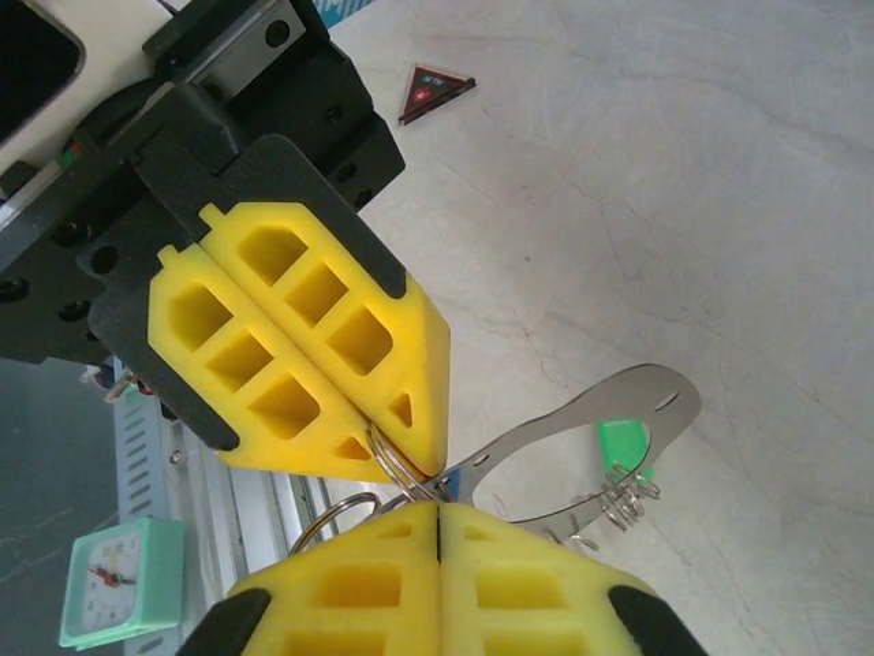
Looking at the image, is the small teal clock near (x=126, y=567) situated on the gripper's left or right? It's left for the small teal clock near (x=126, y=567).
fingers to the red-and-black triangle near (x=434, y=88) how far Close to 42 centimeters.
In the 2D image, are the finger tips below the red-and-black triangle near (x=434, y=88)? Yes.
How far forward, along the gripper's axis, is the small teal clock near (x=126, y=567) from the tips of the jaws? Looks like 15 centimeters.
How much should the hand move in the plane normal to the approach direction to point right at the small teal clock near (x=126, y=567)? The gripper should go 18 centimeters left and 19 centimeters down.
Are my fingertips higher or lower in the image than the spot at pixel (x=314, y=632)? The fingertips are higher in the image.
